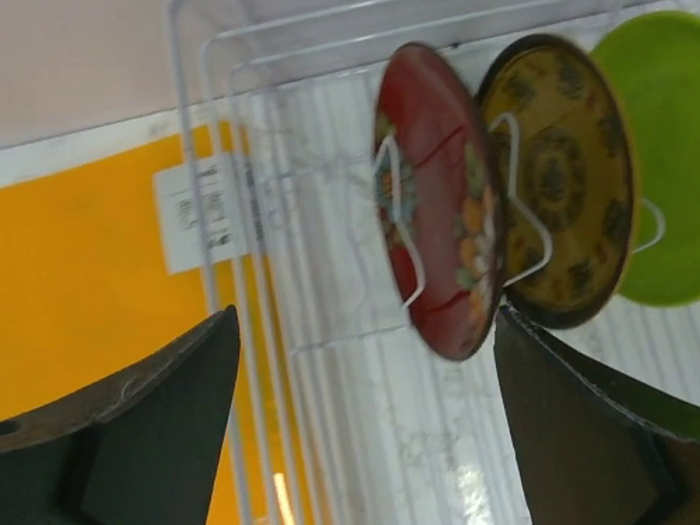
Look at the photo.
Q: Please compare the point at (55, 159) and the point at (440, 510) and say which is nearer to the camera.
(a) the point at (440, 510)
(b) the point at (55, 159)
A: a
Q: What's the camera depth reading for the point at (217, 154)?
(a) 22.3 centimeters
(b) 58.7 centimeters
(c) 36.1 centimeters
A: c
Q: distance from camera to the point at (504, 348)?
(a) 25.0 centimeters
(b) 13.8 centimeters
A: b
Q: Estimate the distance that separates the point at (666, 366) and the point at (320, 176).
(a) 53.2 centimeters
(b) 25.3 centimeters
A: b
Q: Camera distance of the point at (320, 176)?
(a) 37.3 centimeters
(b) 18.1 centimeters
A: a
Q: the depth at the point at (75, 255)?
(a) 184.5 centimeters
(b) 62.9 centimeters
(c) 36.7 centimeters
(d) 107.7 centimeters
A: c
